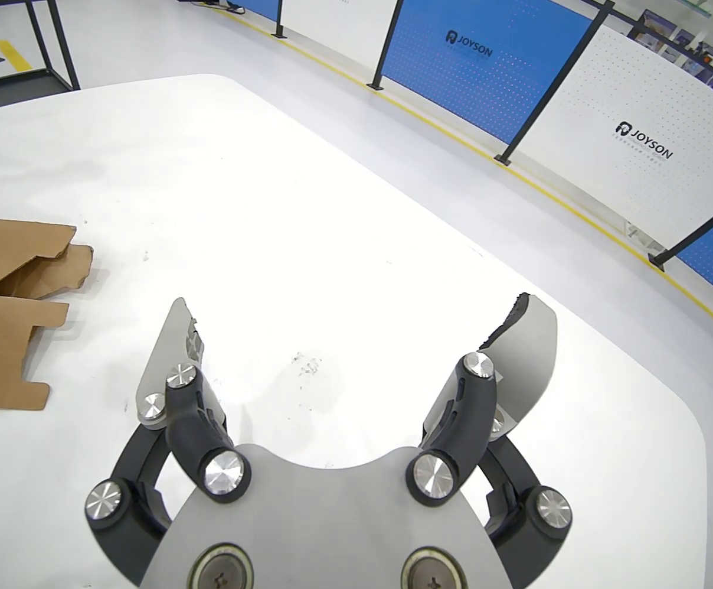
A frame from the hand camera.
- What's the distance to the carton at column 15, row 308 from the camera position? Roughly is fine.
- 7 inches
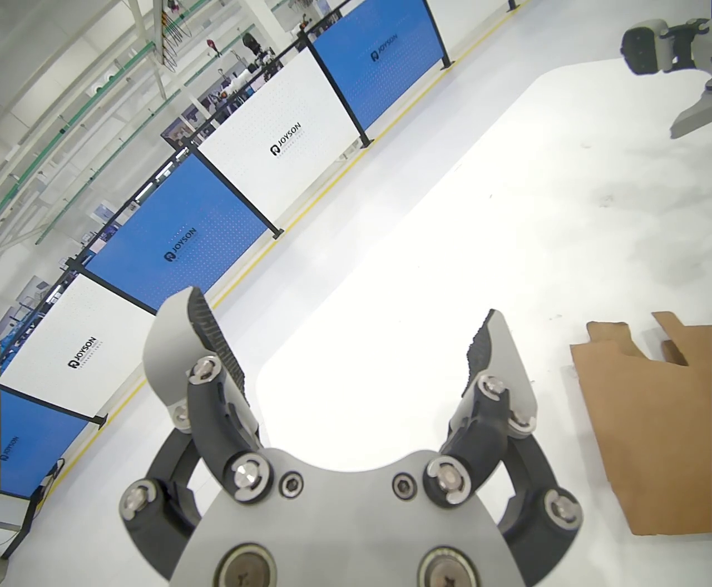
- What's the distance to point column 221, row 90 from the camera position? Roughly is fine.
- 155 inches
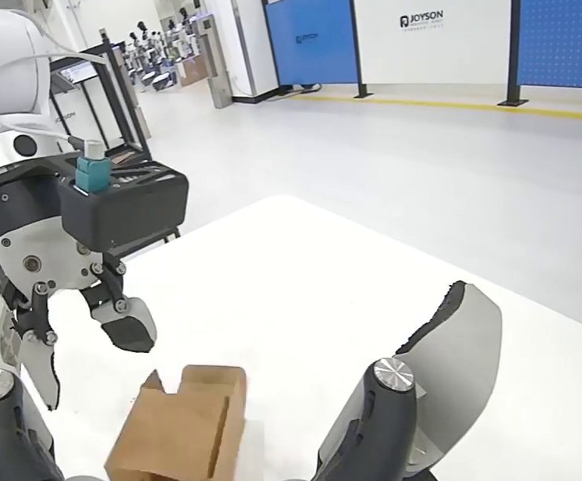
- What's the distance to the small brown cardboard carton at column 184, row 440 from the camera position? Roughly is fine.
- 10 inches
